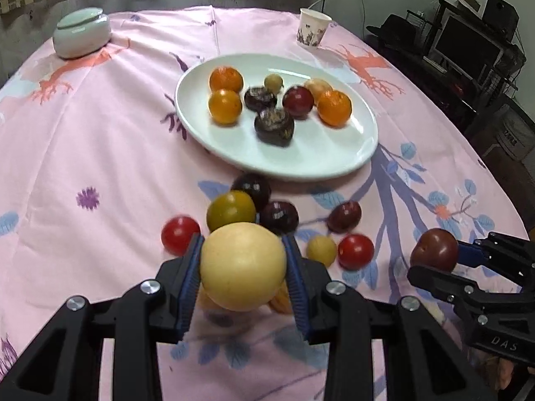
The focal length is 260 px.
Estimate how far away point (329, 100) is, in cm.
29.7
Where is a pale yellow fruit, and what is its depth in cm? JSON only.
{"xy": [243, 265], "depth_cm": 9.3}
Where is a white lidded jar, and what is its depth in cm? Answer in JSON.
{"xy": [81, 32], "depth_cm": 37.8}
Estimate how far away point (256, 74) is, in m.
0.37
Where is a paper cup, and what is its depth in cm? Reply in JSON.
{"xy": [313, 28], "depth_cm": 46.5}
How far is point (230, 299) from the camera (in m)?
0.09
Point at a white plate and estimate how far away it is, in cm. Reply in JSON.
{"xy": [325, 155], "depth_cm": 28.0}
